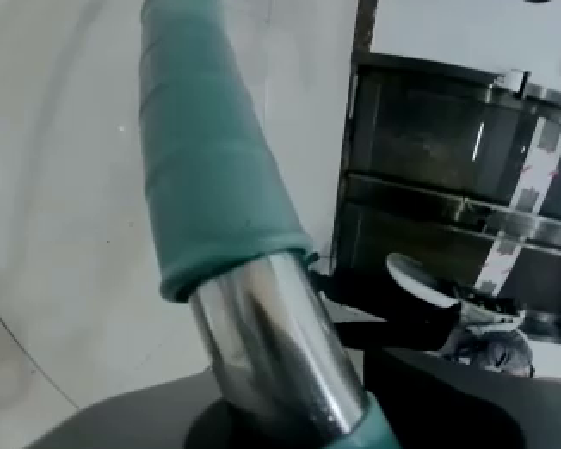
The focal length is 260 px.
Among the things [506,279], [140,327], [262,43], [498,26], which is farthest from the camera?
[506,279]

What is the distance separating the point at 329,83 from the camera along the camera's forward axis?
116.0 centimetres

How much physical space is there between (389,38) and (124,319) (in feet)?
5.330

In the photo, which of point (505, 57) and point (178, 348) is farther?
point (505, 57)

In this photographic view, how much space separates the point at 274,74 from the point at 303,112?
28.1 centimetres

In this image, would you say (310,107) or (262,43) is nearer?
(262,43)

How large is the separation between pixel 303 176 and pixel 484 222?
1297 mm

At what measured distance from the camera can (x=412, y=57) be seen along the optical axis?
3.693 ft

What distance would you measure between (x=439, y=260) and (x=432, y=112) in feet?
3.580

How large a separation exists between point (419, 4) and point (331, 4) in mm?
551

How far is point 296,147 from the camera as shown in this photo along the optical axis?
3.428 ft

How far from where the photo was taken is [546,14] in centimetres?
63.3

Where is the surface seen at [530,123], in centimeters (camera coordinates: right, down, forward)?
(144.1, -61.6, 100.7)

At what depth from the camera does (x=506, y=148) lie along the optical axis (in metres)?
1.151

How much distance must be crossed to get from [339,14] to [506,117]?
113.5 centimetres

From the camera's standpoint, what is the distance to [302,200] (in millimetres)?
1238

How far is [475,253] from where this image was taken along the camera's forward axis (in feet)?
5.000

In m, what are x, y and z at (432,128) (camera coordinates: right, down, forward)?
(0.909, -0.604, 1.342)

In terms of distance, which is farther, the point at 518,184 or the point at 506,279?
the point at 506,279

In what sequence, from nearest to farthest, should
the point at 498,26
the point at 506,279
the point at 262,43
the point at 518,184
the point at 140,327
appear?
the point at 140,327, the point at 262,43, the point at 498,26, the point at 518,184, the point at 506,279

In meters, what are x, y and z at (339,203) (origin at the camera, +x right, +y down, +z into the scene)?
(0.428, -0.151, 1.864)

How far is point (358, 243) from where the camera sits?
1964mm

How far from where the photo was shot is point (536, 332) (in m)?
1.407
